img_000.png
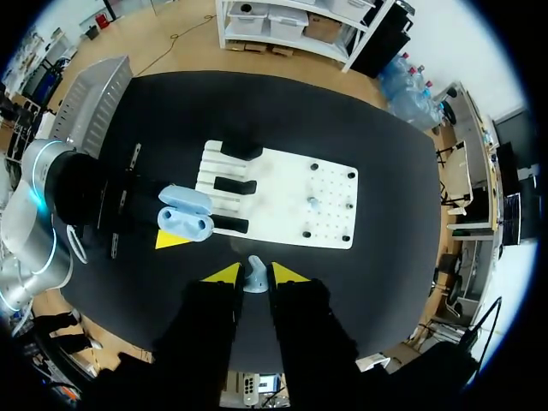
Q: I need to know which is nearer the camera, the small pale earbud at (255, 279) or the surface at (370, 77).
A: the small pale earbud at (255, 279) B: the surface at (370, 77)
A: A
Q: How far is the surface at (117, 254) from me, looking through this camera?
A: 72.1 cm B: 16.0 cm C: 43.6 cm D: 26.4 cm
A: D
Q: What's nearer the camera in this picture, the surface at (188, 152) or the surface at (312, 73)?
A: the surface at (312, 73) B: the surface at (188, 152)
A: B
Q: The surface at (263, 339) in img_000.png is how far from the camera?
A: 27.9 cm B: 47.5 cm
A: A
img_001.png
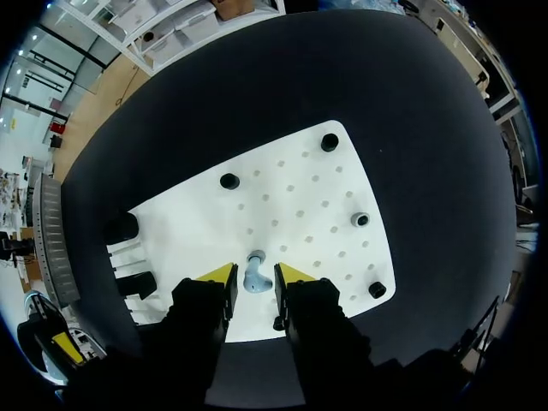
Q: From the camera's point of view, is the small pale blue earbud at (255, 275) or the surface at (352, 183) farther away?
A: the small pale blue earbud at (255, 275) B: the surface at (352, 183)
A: B
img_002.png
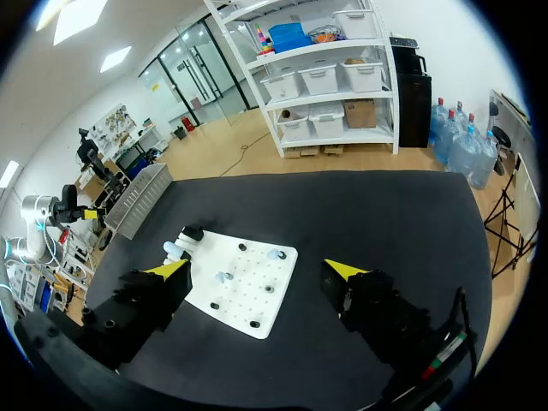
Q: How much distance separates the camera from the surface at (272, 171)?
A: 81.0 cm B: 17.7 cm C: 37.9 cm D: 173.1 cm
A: D
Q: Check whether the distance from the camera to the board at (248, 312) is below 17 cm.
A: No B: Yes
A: A
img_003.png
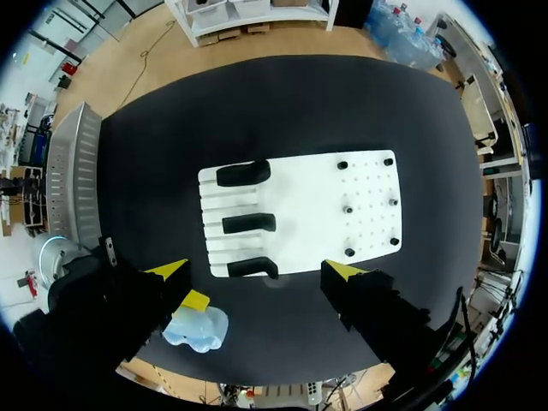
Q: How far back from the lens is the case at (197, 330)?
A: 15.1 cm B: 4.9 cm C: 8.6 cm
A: C
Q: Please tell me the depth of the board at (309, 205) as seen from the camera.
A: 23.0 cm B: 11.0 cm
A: A
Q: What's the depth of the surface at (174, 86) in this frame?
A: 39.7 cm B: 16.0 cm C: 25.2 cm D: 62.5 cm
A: C
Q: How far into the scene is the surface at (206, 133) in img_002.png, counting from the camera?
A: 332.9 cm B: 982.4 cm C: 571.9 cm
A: A
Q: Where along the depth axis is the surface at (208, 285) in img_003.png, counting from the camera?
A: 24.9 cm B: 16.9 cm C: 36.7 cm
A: A
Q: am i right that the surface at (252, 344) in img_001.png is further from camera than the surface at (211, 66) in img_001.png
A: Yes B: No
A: B
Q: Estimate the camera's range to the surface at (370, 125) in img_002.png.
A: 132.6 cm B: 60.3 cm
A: A
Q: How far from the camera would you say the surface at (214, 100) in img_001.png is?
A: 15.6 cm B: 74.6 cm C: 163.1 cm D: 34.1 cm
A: A
